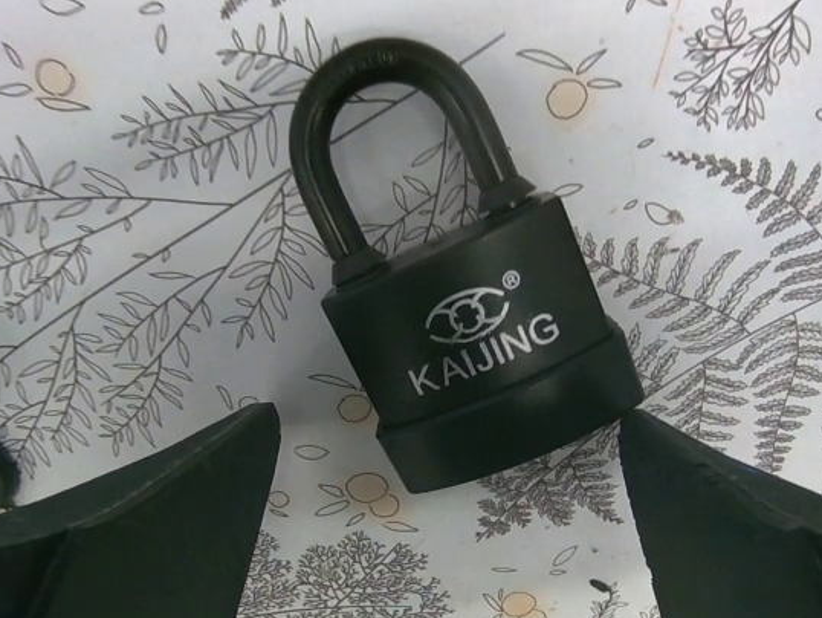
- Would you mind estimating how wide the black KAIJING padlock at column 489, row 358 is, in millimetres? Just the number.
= 51
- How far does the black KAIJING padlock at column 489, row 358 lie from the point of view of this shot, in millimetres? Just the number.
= 120
